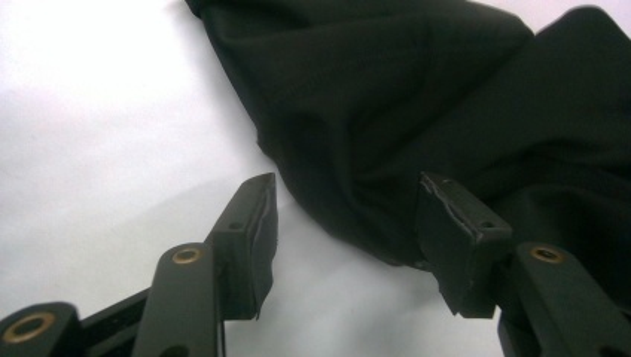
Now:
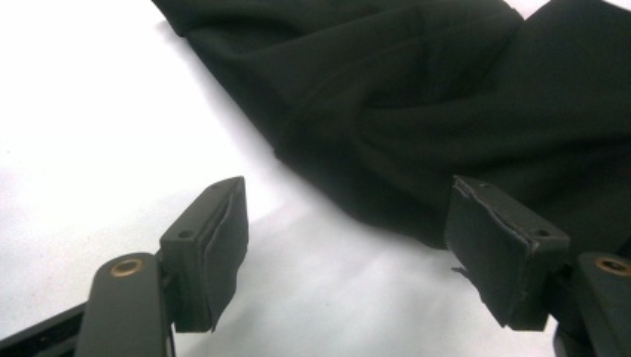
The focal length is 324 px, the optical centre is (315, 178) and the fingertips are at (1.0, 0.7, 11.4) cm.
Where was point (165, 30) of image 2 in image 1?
[175, 11]
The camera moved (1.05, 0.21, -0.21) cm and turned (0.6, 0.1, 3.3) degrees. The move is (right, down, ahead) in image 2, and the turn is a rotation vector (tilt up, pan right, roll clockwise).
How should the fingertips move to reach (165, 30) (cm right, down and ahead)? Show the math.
In image 1: (175, 11)
Lens distortion: small
Without the rotation = (175, 11) rotated by (-0.6, -0.1, -3.3) degrees = (166, 23)
Parallax in y = 23 - 30 = -7 px, too small to triangulate
Estimated depth ~ 16.4 cm
Right of the camera ~ -7.7 cm
Down from the camera ~ -7.6 cm
Offset = (right, down, depth) - fingertips = (-7.7, -7.6, 16.4) - (1.0, 0.7, 11.4) = (-8.7, -8.3, 5.0) cm
Between the fingers? no
